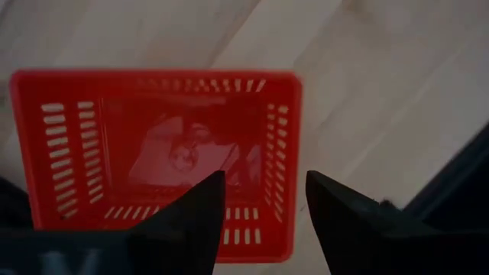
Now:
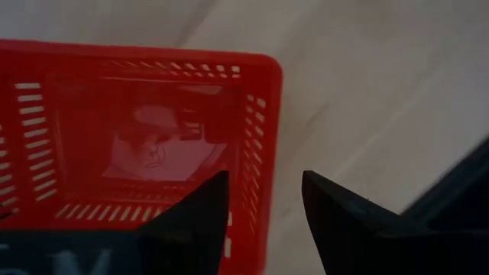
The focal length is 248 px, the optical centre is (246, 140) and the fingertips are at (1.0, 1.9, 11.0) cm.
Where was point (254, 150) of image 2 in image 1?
[277, 150]
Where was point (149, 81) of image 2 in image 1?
[184, 96]
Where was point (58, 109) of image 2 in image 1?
[106, 124]
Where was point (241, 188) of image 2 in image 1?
[265, 185]
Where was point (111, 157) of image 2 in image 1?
[150, 163]
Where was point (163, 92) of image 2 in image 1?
[196, 106]
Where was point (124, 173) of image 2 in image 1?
[162, 176]
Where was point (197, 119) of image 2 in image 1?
[225, 127]
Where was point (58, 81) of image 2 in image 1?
[107, 100]
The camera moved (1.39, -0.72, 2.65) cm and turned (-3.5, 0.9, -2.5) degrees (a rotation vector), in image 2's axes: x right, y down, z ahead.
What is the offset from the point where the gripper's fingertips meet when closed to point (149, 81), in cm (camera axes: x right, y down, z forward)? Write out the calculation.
Same point in image 1: (184, 96)
Lens distortion: small
Without the rotation = (184, 96) rotated by (3.5, -0.9, 2.5) degrees = (181, 77)
Shift in x = 181 - 149 = 32 px
Pixels from centre = 181 - 246 = -65 px
Depth = (focal length × move right - pixels from centre × move ahead) / shift = (248 × 1.39 - (-65) × 2.65) / 32 = (344.72 - (-172.25)) / 32 = 516.97 / 32 = 16.2 cm
Right of the camera = (x - centre x) × depth / focal length = (149 - 246) × 16.2 / 248 = -6.3 cm
Down from the camera = (y - centre y) × depth / focal length = (81 - 140) × 16.2 / 248 = -3.9 cm
Offset = (right, down, depth) - fingertips = (-6.3, -3.9, 16.2) - (1.0, 1.9, 11.0) = (-7.3, -5.8, 5.2) cm
Is that point where the fingertips would close? no
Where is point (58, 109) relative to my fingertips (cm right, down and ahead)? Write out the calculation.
Same point in image 1: (106, 124)
Lens distortion: small
Without the rotation = (106, 124) rotated by (3.5, -0.9, 2.5) degrees = (101, 102)
Shift in x = 101 - 58 = 43 px
Pixels from centre = 101 - 246 = -145 px
Depth = (focal length × move right - pixels from centre × move ahead) / shift = (248 × 1.39 - (-145) × 2.65) / 43 = (344.72 - (-384.25)) / 43 = 728.97 / 43 = 17.0 cm
Right of the camera = (x - centre x) × depth / focal length = (58 - 246) × 17.0 / 248 = -12.9 cm
Down from the camera = (y - centre y) × depth / focal length = (109 - 140) × 17.0 / 248 = -2.1 cm
Offset = (right, down, depth) - fingertips = (-12.9, -2.1, 17.0) - (1.0, 1.9, 11.0) = (-13.9, -4.0, 6.0) cm
Is that point where the fingertips would close? no
